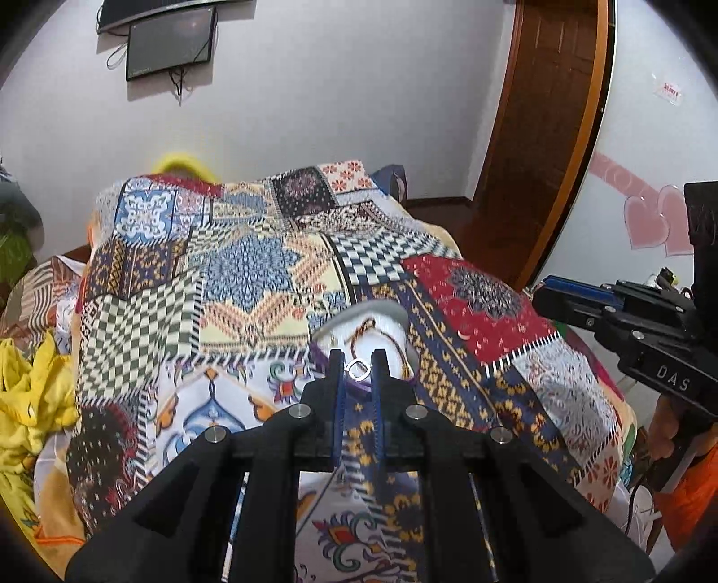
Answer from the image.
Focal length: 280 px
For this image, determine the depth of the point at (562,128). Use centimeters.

113.8 cm.

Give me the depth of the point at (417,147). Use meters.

1.573 m.

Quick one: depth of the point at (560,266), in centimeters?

97.5 cm.

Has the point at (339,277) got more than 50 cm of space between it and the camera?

No.

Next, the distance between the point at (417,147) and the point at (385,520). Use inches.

71.7 in.

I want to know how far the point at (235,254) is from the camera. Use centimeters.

32.5 cm.

